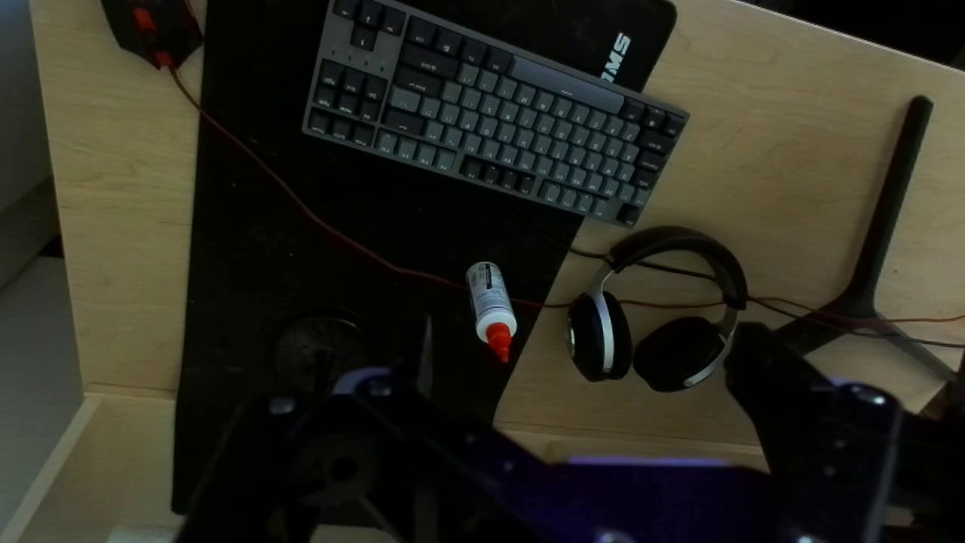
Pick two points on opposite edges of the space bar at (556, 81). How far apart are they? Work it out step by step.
True size ~ 11.2 cm
Opposite edges: (513, 66), (621, 105)
Size in pixels = sqrt((621 - 513)**2 + (105 - 66)**2) = 115 px
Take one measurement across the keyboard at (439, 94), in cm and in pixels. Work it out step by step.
True size ~ 34.8 cm
Opposite edges: (317, 57), (665, 164)
Size in pixels = sqrt((665 - 317)**2 + (164 - 57)**2) = 364 px
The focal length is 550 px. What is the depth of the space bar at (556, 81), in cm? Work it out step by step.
Depth = focal length * true size / size in pixels = 550 * 11.2 / 115 = 53.6 cm
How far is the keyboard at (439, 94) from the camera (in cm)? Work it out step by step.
Depth = focal length * true size / size in pixels = 550 * 34.8 / 364 = 52.6 cm
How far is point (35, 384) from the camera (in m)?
1.014
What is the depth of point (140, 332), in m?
0.634
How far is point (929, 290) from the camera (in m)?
0.745
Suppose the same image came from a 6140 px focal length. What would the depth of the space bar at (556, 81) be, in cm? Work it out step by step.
Depth = focal length * true size / size in pixels = 6140 * 11.2 / 115 = 598.0 cm
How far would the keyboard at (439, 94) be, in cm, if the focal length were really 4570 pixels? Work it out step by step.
Depth = focal length * true size / size in pixels = 4570 * 34.8 / 364 = 436.9 cm
